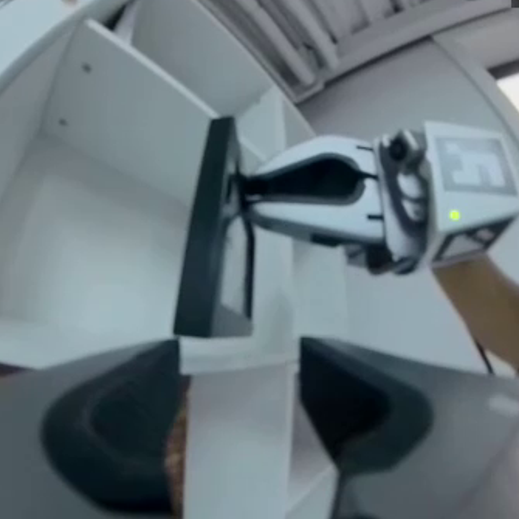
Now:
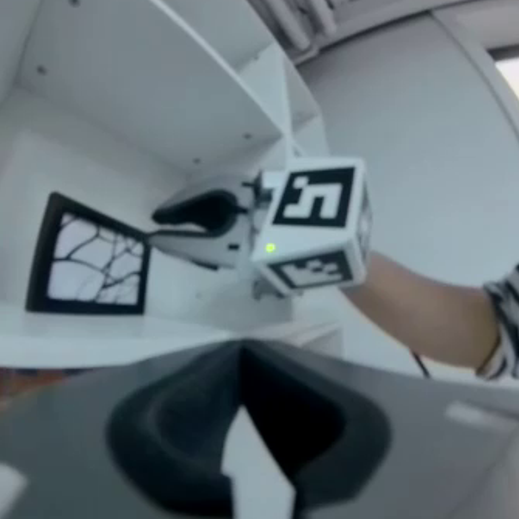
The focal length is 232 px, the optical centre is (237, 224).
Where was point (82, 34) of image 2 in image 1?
[97, 94]
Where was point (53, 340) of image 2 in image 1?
[67, 340]
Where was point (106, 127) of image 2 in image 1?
[120, 169]
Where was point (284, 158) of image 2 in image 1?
hidden
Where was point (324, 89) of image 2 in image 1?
[329, 122]
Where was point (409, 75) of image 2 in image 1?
[411, 102]
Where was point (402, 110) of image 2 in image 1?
hidden
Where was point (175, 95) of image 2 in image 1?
[178, 143]
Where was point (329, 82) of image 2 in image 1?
[334, 115]
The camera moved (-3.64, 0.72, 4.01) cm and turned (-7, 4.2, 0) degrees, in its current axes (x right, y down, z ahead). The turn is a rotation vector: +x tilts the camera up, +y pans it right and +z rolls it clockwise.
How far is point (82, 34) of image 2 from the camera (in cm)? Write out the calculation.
In image 1: (97, 94)
Lens distortion: too large to triangulate
Depth by eye ≈ 20.1 cm
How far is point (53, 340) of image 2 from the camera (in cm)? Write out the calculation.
In image 1: (67, 340)
Lens distortion: too large to triangulate
Depth by eye ≈ 9.3 cm
